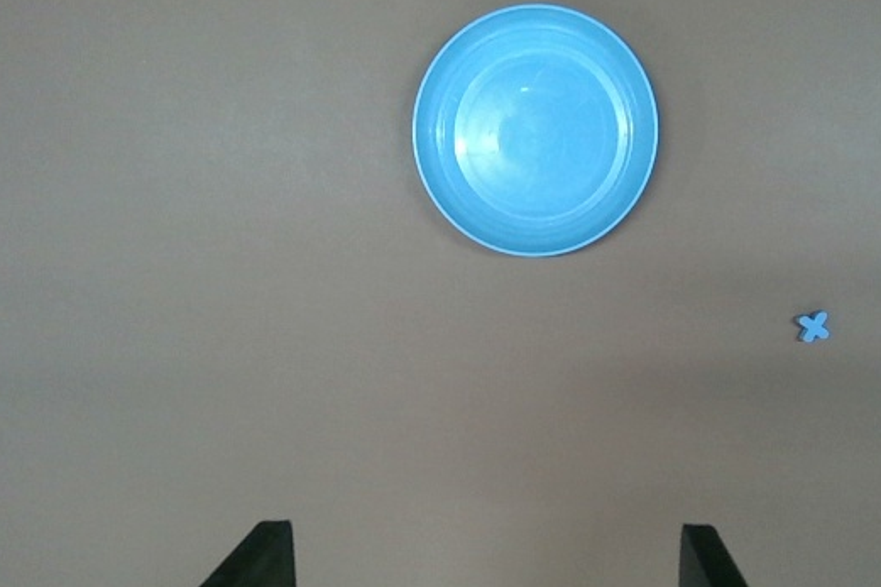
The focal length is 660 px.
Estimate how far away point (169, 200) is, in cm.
56.6
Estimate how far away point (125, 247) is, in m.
0.574
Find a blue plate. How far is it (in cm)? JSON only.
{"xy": [536, 131], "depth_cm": 54.2}
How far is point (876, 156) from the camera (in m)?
0.547
